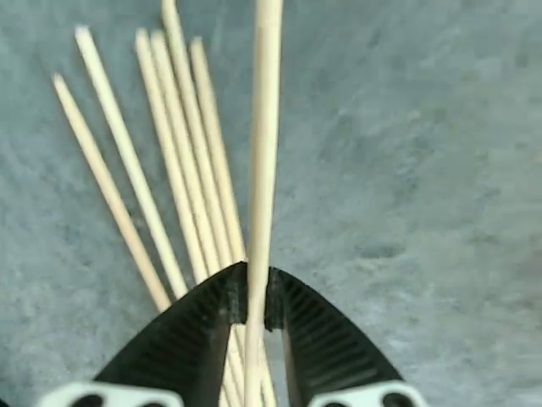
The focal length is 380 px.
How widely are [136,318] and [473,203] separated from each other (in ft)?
0.552

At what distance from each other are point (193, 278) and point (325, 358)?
0.350 feet

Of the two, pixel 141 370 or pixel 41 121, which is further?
pixel 41 121

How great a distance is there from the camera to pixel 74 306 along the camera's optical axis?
0.182 m

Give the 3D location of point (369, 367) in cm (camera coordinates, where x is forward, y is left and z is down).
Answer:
(8.5, -2.0, 3.6)

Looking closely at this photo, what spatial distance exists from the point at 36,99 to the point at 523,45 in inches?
8.19

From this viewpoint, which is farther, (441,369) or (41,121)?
(441,369)

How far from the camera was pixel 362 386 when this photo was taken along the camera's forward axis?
0.079 meters

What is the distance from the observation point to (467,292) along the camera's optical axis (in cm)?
18.6

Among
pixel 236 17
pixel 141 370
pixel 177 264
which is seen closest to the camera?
pixel 141 370

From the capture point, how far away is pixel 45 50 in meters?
0.159

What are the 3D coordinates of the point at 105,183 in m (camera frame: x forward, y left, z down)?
(0.169, 0.077, -0.009)

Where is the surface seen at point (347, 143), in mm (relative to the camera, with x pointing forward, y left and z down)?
(170, -30, -27)

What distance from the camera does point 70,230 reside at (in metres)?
0.175

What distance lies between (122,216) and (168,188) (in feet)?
0.078

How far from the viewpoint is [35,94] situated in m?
0.163

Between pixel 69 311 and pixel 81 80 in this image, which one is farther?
pixel 69 311

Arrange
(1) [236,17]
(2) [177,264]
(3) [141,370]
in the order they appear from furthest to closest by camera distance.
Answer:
(2) [177,264] > (1) [236,17] > (3) [141,370]

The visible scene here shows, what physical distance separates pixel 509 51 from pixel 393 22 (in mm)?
51

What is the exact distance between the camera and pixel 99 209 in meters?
0.174

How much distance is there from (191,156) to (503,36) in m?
0.142

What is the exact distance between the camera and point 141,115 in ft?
0.543

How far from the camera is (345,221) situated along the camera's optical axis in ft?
0.584
